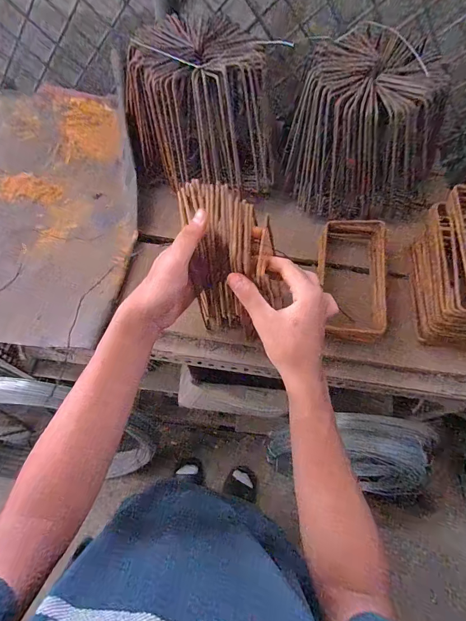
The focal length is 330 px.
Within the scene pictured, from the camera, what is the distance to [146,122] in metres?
0.559

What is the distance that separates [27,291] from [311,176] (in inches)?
20.48

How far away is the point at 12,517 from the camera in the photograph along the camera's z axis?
0.300m

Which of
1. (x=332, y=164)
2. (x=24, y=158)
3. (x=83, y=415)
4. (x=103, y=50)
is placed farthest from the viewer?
(x=103, y=50)

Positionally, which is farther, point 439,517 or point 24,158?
point 24,158

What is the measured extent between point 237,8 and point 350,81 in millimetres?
418

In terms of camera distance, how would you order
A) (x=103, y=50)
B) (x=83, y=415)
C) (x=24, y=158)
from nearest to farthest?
(x=83, y=415), (x=24, y=158), (x=103, y=50)

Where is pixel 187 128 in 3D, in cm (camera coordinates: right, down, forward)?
(-7.5, -30.1, 54.5)

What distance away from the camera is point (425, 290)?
526mm

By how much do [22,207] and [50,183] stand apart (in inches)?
2.91

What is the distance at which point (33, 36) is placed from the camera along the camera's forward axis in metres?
0.856

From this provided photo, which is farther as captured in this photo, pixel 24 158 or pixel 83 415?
pixel 24 158

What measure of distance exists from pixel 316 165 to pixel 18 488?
0.620 metres

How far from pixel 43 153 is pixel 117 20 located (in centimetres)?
39.6

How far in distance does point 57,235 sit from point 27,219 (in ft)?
0.248

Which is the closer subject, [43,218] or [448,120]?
[43,218]

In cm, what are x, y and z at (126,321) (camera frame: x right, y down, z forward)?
(-10.8, 1.2, 33.4)

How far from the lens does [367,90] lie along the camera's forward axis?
0.518 metres

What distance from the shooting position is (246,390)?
70.2 centimetres

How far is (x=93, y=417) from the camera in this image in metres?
0.337

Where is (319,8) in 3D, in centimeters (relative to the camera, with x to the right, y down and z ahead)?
(19.3, -67.6, 73.5)

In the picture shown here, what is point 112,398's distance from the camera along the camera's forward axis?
344mm

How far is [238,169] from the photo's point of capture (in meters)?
0.568
